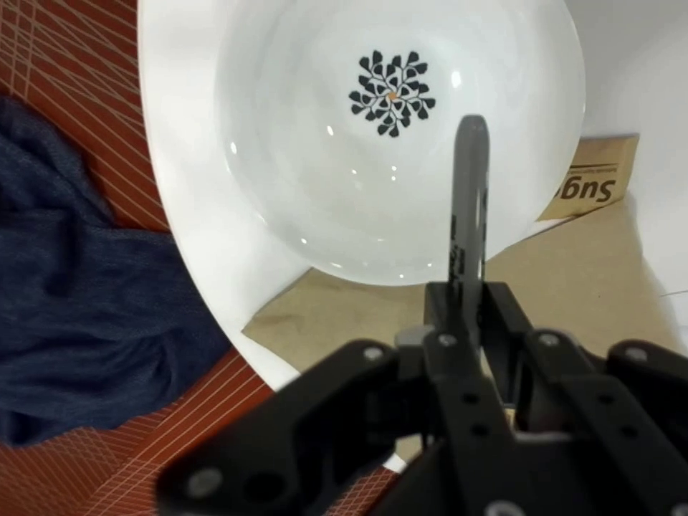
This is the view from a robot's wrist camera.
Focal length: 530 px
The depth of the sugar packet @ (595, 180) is 28.3 centimetres.
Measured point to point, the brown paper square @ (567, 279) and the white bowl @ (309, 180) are 17.2 centimetres apart.
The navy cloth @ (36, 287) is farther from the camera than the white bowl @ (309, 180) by 32.9 centimetres.
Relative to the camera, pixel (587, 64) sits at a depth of 26.0 centimetres.
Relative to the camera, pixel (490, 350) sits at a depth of 15.6 centimetres.
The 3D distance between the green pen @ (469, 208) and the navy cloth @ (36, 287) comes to 56.7 centimetres.
